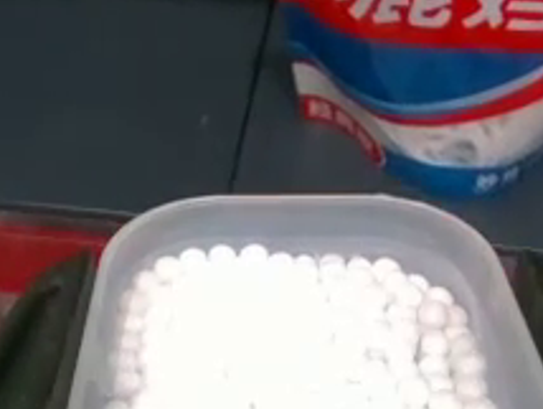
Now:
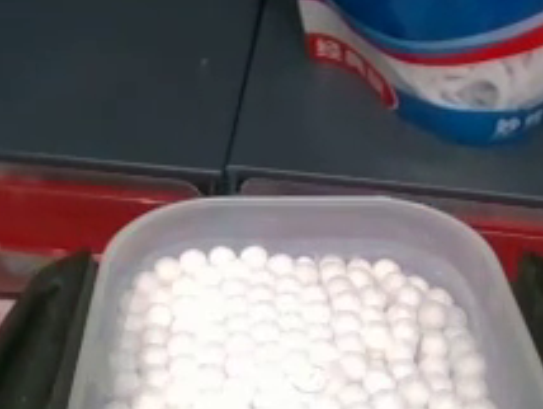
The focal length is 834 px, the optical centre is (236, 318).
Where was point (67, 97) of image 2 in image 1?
[74, 152]
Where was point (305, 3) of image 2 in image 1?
[299, 68]
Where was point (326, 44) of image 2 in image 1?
[318, 105]
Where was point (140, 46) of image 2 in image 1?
[143, 105]
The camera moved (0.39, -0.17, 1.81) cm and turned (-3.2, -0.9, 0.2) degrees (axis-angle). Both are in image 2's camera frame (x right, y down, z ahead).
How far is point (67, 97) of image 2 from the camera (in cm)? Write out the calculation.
In image 1: (74, 152)
Lens distortion: small
Without the rotation = (74, 152) rotated by (3.2, 0.9, -0.2) degrees = (85, 104)
Shift in x = 85 - 67 = 18 px
Pixels from centre = 85 - 236 = -151 px
Depth = (focal length × move right - pixels from centre × move ahead) / shift = (834 × 0.39 - (-151) × 1.81) / 18 = (325.26 - (-273.31)) / 18 = 598.57 / 18 = 33.3 cm
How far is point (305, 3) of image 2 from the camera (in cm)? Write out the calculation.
In image 1: (299, 68)
Lens distortion: small
Without the rotation = (299, 68) rotated by (3.2, 0.9, -0.2) degrees = (313, 16)
Shift in y = 16 - 3 = 13 px
Pixels from centre = 16 - 318 = -302 px
Depth = (focal length × move down - pixels from centre × move ahead) / shift = (834 × (-0.17) - (-302) × 1.81) / 13 = (-141.78 - (-546.62)) / 13 = 404.84 / 13 = 31.1 cm
